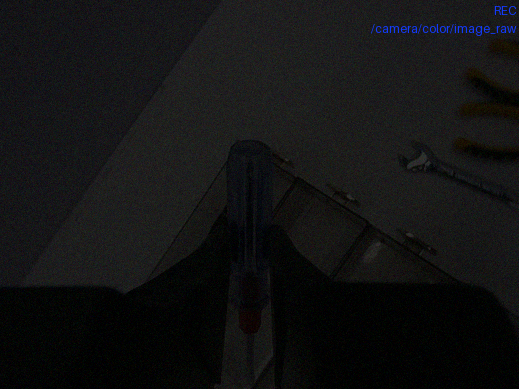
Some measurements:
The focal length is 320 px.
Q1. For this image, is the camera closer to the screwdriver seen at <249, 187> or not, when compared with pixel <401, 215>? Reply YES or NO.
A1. YES

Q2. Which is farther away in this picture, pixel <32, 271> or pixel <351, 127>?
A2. Pixel <32, 271>, by depth.

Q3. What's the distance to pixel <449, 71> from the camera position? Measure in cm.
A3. Around 32.8 cm.

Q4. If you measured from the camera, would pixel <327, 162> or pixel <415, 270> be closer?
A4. The closer one is pixel <415, 270>.

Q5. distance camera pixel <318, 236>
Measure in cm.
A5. Pixel <318, 236> sits about 34.3 cm away.

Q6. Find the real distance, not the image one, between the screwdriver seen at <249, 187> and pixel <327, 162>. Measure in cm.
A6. It's about 24.7 cm.

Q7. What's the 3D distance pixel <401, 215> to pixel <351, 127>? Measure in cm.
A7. Just about 11.1 cm.

